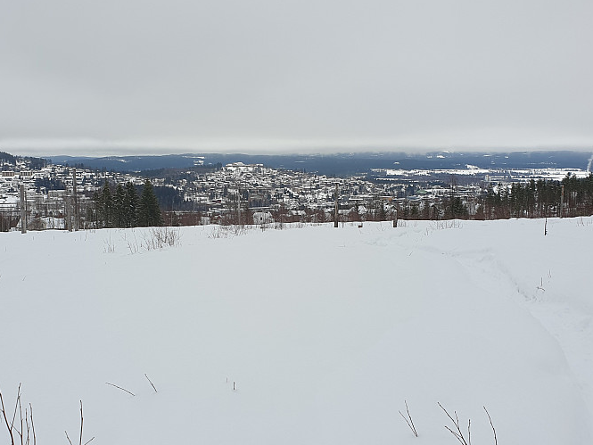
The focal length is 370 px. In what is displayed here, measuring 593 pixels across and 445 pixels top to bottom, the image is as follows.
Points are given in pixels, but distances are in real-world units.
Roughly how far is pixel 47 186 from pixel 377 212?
175 feet

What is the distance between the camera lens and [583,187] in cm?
4777

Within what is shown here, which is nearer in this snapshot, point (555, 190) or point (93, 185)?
point (555, 190)

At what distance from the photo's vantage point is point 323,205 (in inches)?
1691

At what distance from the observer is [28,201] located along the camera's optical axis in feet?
98.7

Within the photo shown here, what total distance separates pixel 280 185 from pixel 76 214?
3600cm

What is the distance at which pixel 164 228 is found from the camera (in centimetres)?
1274

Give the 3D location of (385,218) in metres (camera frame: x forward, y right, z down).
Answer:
(35.27, 8.38, -0.36)

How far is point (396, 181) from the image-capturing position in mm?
79175

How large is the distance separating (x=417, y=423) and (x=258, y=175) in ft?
232

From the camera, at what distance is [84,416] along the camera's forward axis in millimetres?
1940

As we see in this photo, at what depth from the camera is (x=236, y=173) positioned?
2971 inches

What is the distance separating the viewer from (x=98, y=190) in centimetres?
3797

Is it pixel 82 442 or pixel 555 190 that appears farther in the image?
pixel 555 190

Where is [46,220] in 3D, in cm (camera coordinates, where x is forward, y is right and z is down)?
(3499, -2460, -20)

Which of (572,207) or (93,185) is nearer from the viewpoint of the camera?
(572,207)

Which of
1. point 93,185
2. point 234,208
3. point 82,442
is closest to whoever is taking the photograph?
point 82,442

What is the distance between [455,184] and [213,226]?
35824 mm

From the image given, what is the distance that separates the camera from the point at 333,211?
34367mm

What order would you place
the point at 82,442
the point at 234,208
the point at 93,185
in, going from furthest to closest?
1. the point at 93,185
2. the point at 234,208
3. the point at 82,442

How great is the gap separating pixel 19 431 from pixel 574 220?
16.0 m

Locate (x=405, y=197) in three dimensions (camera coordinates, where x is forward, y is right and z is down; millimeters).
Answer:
(55850, 16155, -3770)

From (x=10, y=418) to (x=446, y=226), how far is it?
1413 centimetres
